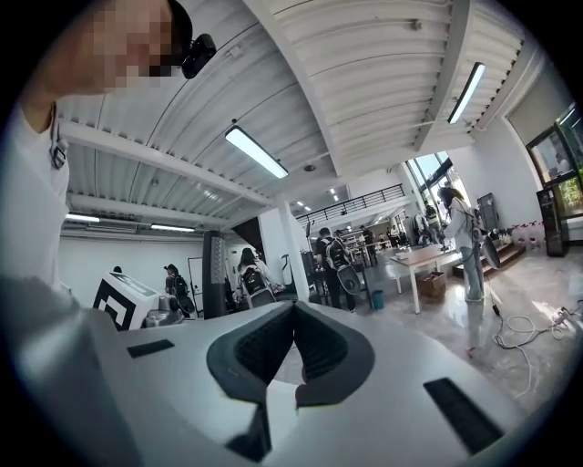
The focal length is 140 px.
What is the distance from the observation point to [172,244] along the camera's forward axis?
354.2cm

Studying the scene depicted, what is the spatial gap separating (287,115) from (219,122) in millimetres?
815

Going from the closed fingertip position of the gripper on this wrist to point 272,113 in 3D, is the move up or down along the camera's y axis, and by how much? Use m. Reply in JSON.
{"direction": "up", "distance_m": 1.484}

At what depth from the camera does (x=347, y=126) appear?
5.418 feet

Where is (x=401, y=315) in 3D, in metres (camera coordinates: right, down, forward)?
(1.515, 1.138, 1.507)

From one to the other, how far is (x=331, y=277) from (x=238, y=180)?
2418 mm

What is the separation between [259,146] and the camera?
1.421 m

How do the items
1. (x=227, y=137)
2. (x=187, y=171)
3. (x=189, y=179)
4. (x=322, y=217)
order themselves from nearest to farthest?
(x=227, y=137) < (x=187, y=171) < (x=189, y=179) < (x=322, y=217)

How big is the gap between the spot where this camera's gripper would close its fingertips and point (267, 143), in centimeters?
218.6

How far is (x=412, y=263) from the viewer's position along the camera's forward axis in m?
1.478

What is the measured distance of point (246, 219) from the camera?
380.7 centimetres

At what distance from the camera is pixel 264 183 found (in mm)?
2732

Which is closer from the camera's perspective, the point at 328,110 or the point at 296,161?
the point at 328,110

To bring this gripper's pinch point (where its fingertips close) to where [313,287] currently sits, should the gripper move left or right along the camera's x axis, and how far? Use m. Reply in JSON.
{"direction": "right", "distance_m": 0.476}

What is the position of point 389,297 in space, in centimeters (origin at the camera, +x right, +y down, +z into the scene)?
(177.6, 117.5, 216.3)

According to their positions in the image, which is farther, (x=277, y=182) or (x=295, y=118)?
(x=277, y=182)

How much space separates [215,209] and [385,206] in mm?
5935

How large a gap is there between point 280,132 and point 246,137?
1.985ft

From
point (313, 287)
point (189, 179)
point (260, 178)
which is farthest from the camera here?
point (313, 287)

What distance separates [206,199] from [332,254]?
2850 mm

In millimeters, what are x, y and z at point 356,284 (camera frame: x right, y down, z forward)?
(956, 757, 1969)

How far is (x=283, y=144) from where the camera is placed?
184.6 centimetres

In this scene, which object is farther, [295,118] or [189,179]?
[189,179]

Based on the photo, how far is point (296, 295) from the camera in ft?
10.497

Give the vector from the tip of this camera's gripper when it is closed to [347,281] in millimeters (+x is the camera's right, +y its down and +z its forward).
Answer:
(795, 638, 1831)

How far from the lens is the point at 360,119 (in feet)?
4.995

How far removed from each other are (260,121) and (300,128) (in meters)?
0.547
